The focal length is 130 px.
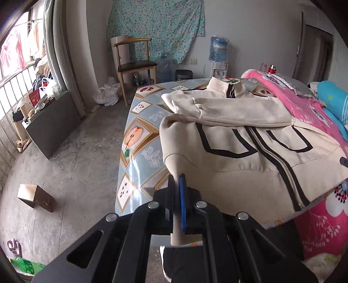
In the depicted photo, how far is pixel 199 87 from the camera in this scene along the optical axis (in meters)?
0.537

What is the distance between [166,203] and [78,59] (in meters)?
1.705

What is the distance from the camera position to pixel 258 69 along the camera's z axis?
168.1cm

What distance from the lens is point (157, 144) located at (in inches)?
11.95

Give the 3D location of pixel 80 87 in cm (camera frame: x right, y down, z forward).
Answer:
(-113.6, -72.0, 120.9)

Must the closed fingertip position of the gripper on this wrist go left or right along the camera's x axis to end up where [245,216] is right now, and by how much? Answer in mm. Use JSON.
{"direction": "right", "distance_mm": 43}

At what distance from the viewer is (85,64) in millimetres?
1036

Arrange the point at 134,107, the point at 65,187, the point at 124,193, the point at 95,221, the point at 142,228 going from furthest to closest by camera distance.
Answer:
the point at 65,187 → the point at 95,221 → the point at 134,107 → the point at 124,193 → the point at 142,228

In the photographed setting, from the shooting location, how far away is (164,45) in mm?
1465

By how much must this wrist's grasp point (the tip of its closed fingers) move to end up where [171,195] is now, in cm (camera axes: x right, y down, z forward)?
(-0.2, 0.0, -4.1)

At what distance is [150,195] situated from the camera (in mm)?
224

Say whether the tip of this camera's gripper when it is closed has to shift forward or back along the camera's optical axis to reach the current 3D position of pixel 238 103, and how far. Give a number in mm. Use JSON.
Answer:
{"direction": "forward", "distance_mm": 232}

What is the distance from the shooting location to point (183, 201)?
8.4 centimetres

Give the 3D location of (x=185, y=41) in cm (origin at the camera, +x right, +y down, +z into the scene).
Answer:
(14.9, -145.1, 143.0)

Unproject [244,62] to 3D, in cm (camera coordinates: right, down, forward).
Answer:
(113.5, -136.9, 162.5)

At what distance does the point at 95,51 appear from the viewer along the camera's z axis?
1.038 metres

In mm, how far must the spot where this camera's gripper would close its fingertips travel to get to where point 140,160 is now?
165

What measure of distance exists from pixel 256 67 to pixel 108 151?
247.6cm

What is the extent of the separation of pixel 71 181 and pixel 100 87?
1.112 metres

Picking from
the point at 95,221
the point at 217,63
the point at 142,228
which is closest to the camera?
the point at 142,228

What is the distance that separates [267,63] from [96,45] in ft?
8.651

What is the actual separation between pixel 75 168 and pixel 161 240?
36.97 inches

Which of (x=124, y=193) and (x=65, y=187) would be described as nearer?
(x=124, y=193)

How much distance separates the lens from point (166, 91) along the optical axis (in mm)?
506

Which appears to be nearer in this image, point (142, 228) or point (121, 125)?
point (142, 228)

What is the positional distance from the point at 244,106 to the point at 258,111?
0.153ft
